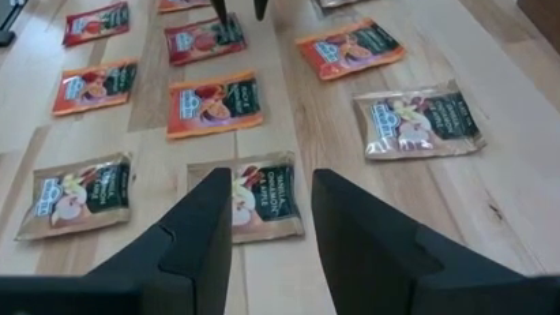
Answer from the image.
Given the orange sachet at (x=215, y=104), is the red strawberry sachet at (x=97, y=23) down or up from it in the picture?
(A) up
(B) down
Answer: A
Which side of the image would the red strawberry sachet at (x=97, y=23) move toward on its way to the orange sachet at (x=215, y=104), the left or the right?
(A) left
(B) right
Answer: B
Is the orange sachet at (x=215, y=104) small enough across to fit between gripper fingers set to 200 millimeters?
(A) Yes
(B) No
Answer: A
